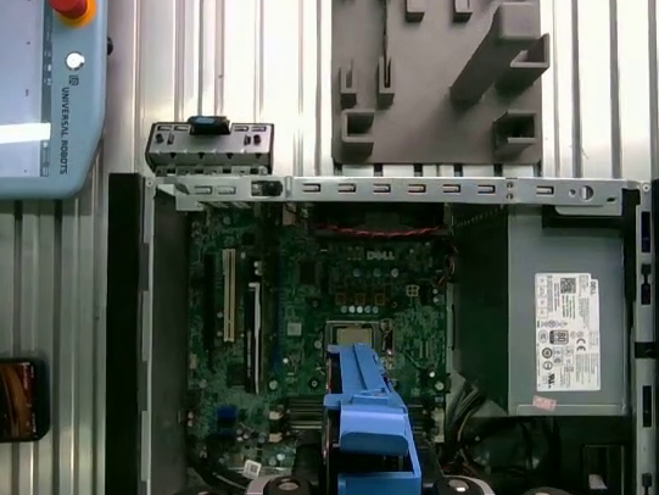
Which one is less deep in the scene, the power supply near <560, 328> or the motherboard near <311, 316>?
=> power supply
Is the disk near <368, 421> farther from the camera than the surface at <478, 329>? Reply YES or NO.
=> NO
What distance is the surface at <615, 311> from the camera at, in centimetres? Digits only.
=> 31.2
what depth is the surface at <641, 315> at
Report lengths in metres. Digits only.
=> 0.303
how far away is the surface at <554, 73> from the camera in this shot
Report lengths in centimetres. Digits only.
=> 48.4
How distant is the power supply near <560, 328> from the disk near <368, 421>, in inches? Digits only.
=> 9.2
